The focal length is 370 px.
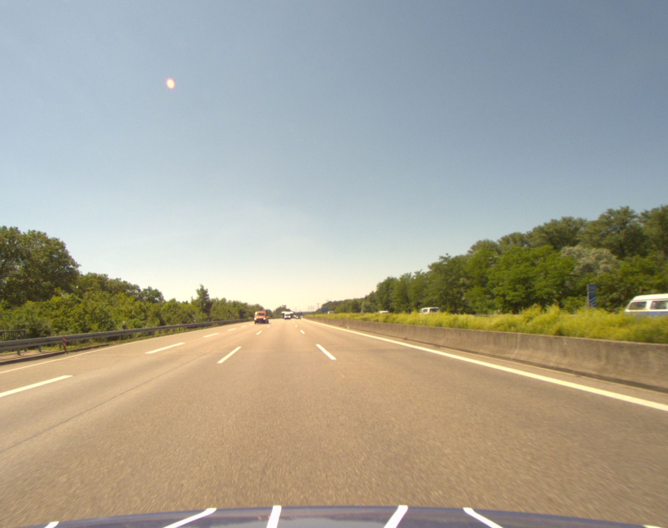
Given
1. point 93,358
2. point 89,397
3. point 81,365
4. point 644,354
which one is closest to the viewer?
point 89,397

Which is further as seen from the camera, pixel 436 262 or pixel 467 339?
pixel 436 262

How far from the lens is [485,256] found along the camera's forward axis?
229 feet

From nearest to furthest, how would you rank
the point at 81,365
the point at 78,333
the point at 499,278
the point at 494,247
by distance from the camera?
the point at 81,365 < the point at 78,333 < the point at 499,278 < the point at 494,247

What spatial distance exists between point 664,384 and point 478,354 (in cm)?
618

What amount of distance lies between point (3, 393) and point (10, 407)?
1.82 m

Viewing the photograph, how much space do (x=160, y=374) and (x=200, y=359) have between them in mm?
3207

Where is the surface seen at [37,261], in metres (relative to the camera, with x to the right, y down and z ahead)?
(-42.60, -0.67, 48.08)

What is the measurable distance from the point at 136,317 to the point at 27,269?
24547mm

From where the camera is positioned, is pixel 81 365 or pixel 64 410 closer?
pixel 64 410

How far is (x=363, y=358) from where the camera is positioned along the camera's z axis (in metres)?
13.0

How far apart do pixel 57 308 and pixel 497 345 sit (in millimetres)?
26430

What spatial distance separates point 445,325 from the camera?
17.4 m

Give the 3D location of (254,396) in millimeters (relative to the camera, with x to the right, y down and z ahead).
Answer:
(-1632, 2679, 7087)

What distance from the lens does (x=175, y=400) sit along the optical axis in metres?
6.69

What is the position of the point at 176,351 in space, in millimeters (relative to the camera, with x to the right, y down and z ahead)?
(-7596, 4120, 16502)

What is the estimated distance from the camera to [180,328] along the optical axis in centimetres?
3621

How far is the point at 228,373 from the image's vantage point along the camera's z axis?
1001cm

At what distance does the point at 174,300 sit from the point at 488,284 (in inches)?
1996

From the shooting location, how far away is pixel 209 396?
7082 millimetres

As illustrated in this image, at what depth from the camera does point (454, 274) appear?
236 feet

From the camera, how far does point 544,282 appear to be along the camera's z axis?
50.8m
